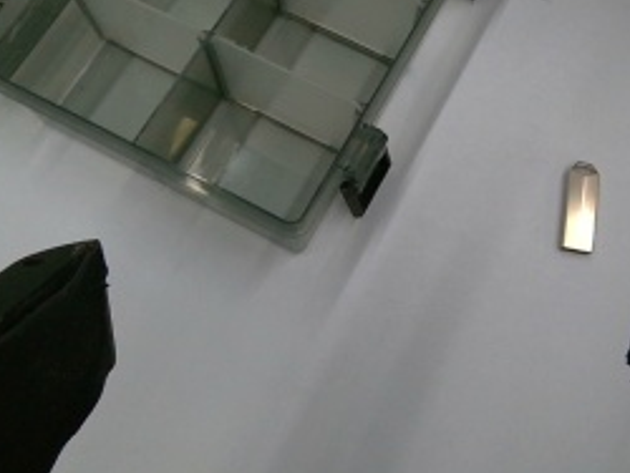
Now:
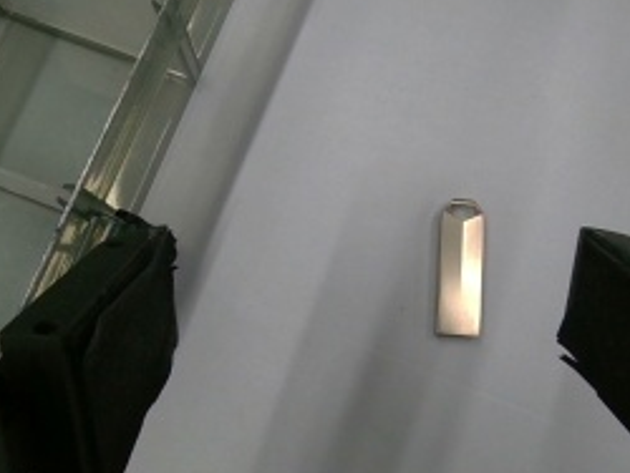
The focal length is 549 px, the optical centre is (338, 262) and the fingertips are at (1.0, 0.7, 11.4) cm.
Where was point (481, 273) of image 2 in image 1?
[594, 212]
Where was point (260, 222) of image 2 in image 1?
[444, 163]
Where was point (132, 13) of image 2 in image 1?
[391, 15]
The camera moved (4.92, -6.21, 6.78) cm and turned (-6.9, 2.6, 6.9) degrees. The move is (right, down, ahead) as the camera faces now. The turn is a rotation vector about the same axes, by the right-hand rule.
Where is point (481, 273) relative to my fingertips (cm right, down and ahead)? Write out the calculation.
Match in image 1: (594, 212)
Lens distortion: small
Corrected for the turn = (594, 212) rotated by (6.9, -2.6, -6.9) degrees = (558, 117)
Shift in y = 117 - 273 = -156 px
Pixels from centre = 117 - 262 = -145 px
Depth = (focal length · move down - pixels from centre · move ahead) / shift = (549 · (-6.21) - (-145) · 6.78) / (-156) = (-3409.29 - (-983.1)) / (-156) = -2426.19 / (-156) = 15.6 cm
Right of the camera = (x - centre x) · depth / focal length = (481 - 338) · 15.6 / 549 = 4.1 cm
Down from the camera = (y - centre y) · depth / focal length = (273 - 262) · 15.6 / 549 = 0.3 cm
Offset = (right, down, depth) - fingertips = (4.1, 0.3, 15.6) - (1.0, 0.7, 11.4) = (3.1, -0.4, 4.2) cm
Between the fingers? no
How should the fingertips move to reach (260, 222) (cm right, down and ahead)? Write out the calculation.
Match in image 1: (444, 163)
Lens distortion: small
Corrected for the turn = (444, 163) rotated by (6.9, -2.6, -6.9) degrees = (404, 83)
Shift in x = 404 - 260 = 144 px
Pixels from centre = 404 - 338 = 66 px
Depth = (focal length · move right - pixels from centre · move ahead) / shift = (549 · 4.92 - 66 · 6.78) / 144 = (2701.08 - 447.48) / 144 = 2253.6 / 144 = 15.6 cm
Right of the camera = (x - centre x) · depth / focal length = (260 - 338) · 15.6 / 549 = -2.2 cm
Down from the camera = (y - centre y) · depth / focal length = (222 - 262) · 15.6 / 549 = -1.1 cm
Offset = (right, down, depth) - fingertips = (-2.2, -1.1, 15.6) - (1.0, 0.7, 11.4) = (-3.2, -1.8, 4.2) cm
Between the fingers? no
